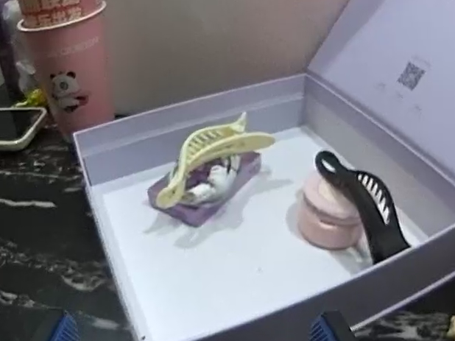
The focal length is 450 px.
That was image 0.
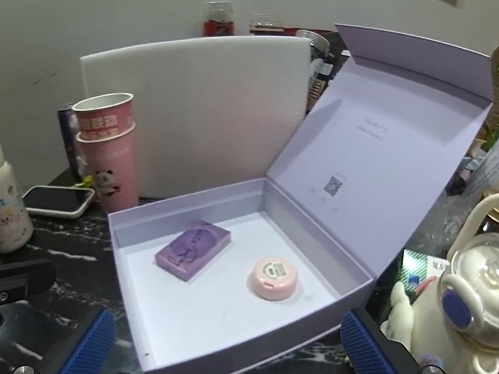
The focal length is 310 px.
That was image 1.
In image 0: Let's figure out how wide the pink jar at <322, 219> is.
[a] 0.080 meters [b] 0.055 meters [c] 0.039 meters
[b] 0.055 meters
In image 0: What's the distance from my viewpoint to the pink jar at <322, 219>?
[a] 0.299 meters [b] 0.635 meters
[a] 0.299 meters
